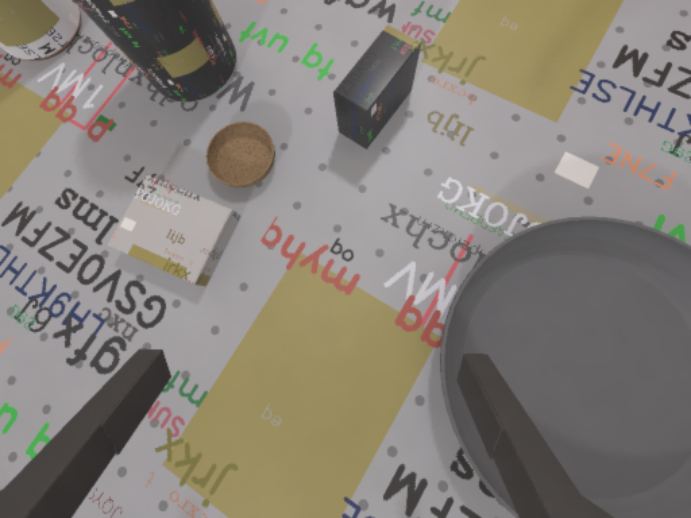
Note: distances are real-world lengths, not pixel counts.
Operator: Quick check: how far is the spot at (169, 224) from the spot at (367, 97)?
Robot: 0.16 m
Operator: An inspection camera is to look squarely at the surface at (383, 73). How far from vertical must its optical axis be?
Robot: 1°
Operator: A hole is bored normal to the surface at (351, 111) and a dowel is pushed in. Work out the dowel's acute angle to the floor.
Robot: 1°
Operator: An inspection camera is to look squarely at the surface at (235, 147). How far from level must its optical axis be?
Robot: 90°
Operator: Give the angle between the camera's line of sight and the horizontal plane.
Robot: 79°
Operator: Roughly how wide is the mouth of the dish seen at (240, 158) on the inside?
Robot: 0.05 m
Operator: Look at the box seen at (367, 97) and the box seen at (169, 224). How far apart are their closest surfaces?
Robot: 0.10 m
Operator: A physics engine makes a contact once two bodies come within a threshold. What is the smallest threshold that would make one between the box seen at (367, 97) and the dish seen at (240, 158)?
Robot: 0.05 m
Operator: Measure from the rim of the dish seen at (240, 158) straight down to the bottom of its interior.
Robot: 0.01 m
